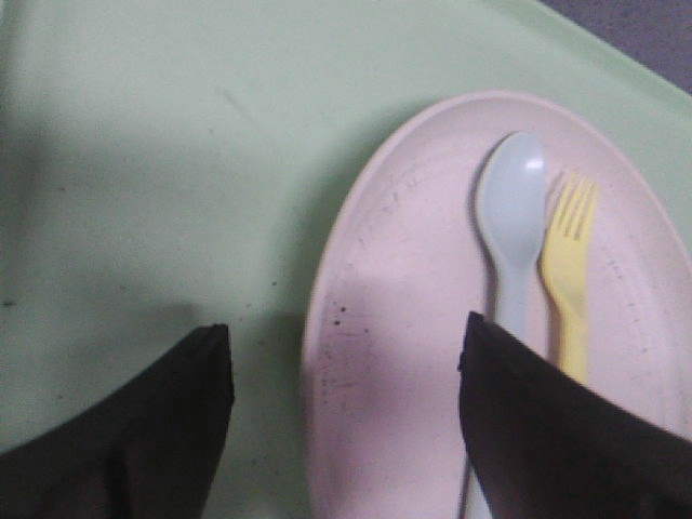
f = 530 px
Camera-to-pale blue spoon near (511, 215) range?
Around 20.0 centimetres
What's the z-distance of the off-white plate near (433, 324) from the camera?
Around 18.0 centimetres
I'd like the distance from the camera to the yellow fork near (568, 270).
Around 21.6 centimetres
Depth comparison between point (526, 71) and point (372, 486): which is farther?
Point (526, 71)
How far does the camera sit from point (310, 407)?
Around 12.8 centimetres
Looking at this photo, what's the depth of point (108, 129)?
Around 13.7 centimetres
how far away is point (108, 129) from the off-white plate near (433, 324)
Around 11.5 centimetres
